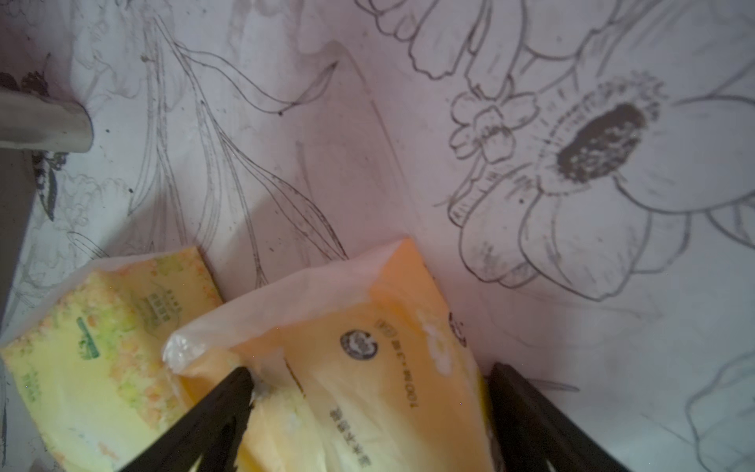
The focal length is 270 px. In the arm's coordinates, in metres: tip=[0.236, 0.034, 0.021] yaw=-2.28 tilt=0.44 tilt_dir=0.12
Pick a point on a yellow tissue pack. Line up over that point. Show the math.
Yellow tissue pack: pixel (103, 397)
Going straight down, the gripper lands at: (384, 356)
Offset right in the picture ≈ -0.097 m
Offset up in the picture ≈ -0.010 m
Picture right, in the arm's axes = (cos(yaw), sin(yaw)) = (cos(-2.28), sin(-2.28)) = (-0.651, -0.759)
Picture up, in the arm's axes = (-sin(yaw), cos(yaw)) = (0.759, -0.651)
Move = offset right × picture right + offset up × picture up = -0.097 × (-0.651, -0.759) + (-0.010) × (0.759, -0.651) = (0.056, 0.080) m
Target = tip + move = (0.236, 0.034) + (0.056, 0.080) = (0.292, 0.114) m
Length of the move = √(0.056² + 0.080²) = 0.098 m
Lined up before moving (within 0.02 m)? 0.098 ≥ 0.02, so no
